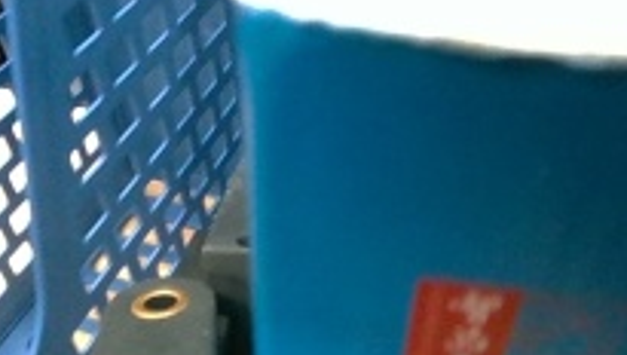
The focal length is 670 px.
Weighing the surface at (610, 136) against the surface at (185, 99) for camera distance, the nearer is the surface at (610, 136).
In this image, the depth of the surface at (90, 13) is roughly 18.6 cm.
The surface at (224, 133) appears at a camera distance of 26.9 cm.
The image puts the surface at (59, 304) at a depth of 19.7 cm.
